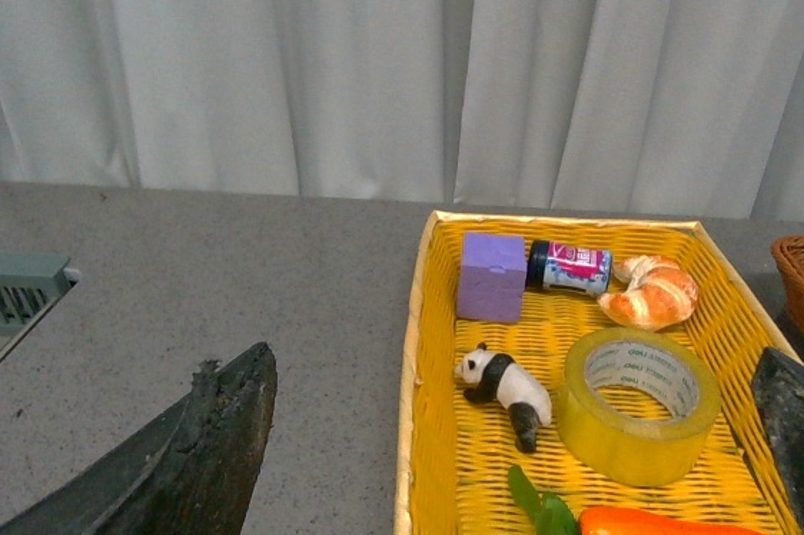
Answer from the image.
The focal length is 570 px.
the tape L/R = right
the tape vertical misalignment, end effector frame (mm) = down 230
